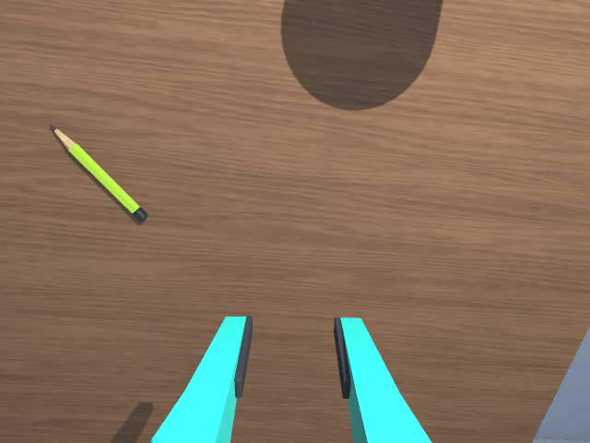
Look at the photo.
(1) How far apart are the pencil at pixel (101, 176) and pixel (576, 331) in real space, point to point (centimetres)? Round it. Digits only.
Solution: 42
(2) How far apart are pixel (157, 199) and pixel (494, 226) in real space, point to point (centimetres)? Round it. Digits only.
Solution: 26
(3) How far apart are pixel (218, 75) and pixel (140, 106) in real space, point to point (centimetres)? Round it. Digits only.
Solution: 6
(4) How far apart are pixel (464, 350) and pixel (128, 257) in real space, point to point (centimetres)? Round it. Digits only.
Solution: 30
(5) How far off is the pencil at pixel (101, 176) from whoever took this picture (centimetres)? Round it. Digits only.
Solution: 27
